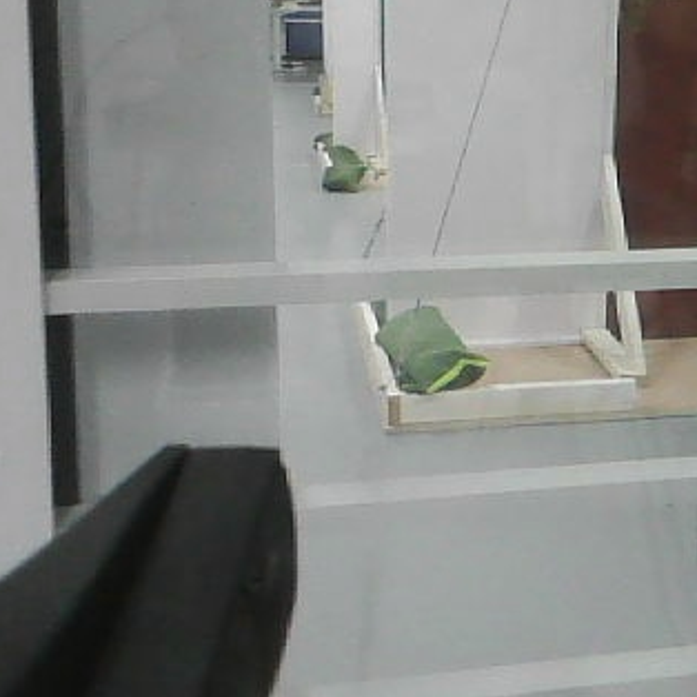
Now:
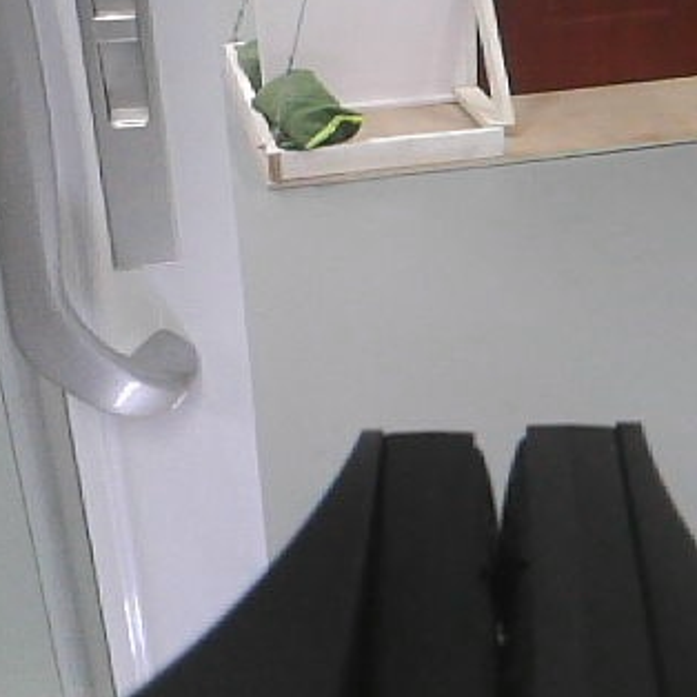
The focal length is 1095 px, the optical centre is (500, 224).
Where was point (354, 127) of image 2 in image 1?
[478, 372]
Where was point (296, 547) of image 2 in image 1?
on the gripper
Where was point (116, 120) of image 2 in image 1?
hidden
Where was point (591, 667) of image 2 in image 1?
on the gripper
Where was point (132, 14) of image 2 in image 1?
hidden
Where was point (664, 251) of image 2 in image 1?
out of view
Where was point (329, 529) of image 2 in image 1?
on the gripper
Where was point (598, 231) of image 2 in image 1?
out of view
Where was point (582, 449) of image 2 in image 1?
on the gripper
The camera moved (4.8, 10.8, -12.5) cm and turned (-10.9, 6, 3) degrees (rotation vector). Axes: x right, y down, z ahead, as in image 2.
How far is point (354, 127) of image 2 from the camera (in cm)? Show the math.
In image 1: (478, 372)
Lens distortion: small
With the camera's turn undone = (478, 372) rotated by (10.9, -6, -3) degrees = (365, 167)
Shift in y = 167 - 127 = 40 px
Pixels from centre = 167 - 224 = -57 px
Depth = (focal length × move down - pixels from centre × move ahead) / shift = (1095 × 10.8 - (-57) × (-12.5)) / 40 = (11826 - 712.5) / 40 = 11113.5 / 40 = 277.8 cm
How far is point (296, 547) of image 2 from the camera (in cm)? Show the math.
In image 1: it moves with the camera, so can't triangulate
Depth by eye ≈ 9.7 cm
